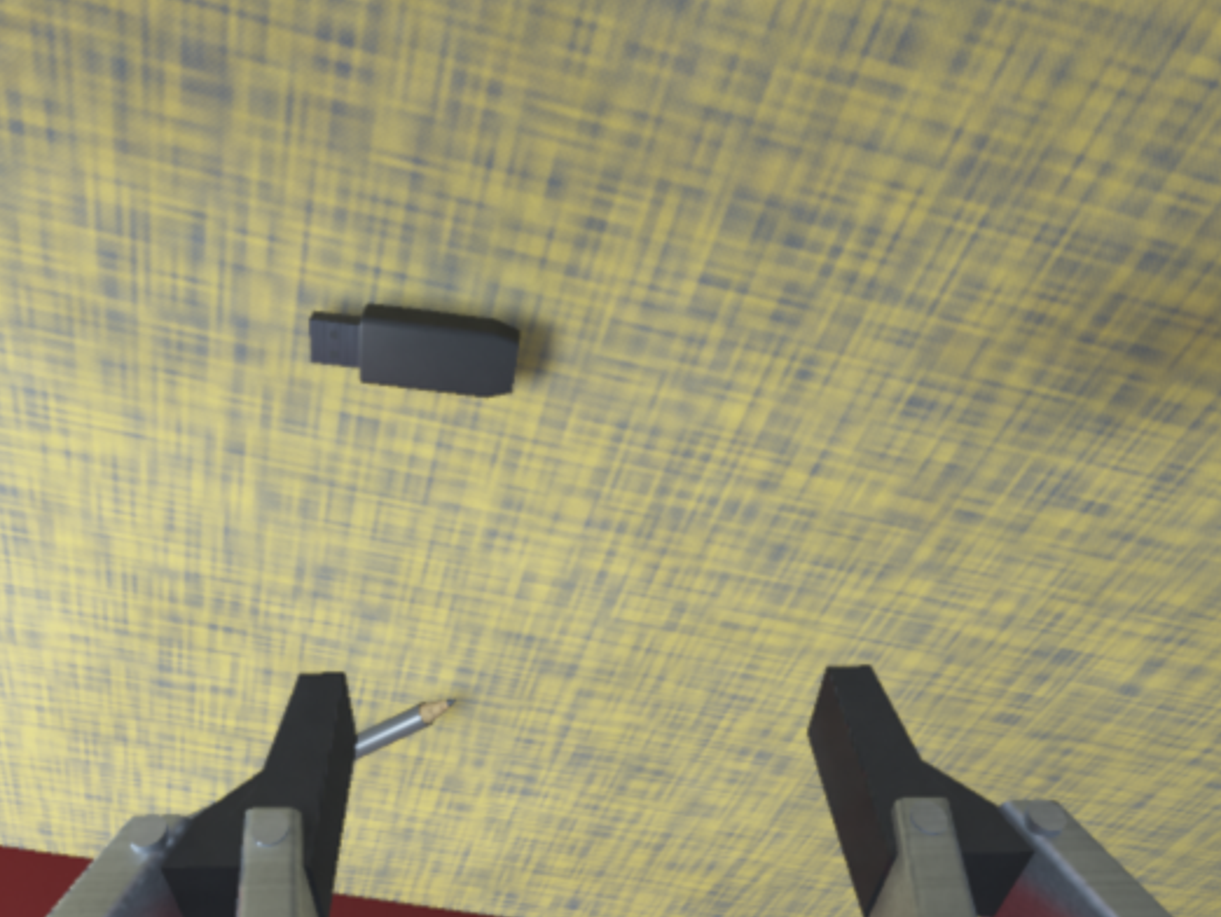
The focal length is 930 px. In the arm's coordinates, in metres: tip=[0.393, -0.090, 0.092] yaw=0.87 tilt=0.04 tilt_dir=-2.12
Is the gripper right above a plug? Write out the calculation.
Plug: pixel (419, 349)
Going straight down, the gripper lands at: (577, 353)
Gap right in the picture ≈ -0.037 m
Gap up in the picture ≈ 0.005 m
Picture right, in the arm's axes = (cos(yaw), sin(yaw)) = (cos(0.87), sin(0.87)) = (0.645, 0.764)
Picture up, in the arm's axes = (-sin(yaw), cos(yaw)) = (-0.764, 0.645)
Move = gap right × picture right + gap up × picture up = -0.037 × (0.645, 0.764) + 0.005 × (-0.764, 0.645) = (-0.028, -0.025) m
New position = tip + move = (0.393, -0.090) + (-0.028, -0.025) = (0.365, -0.115) m
Length of the move = √((-0.028)² + (-0.025)²) = 0.038 m
Lined up (within 0.02 m)? 0.038 ≥ 0.02, so no
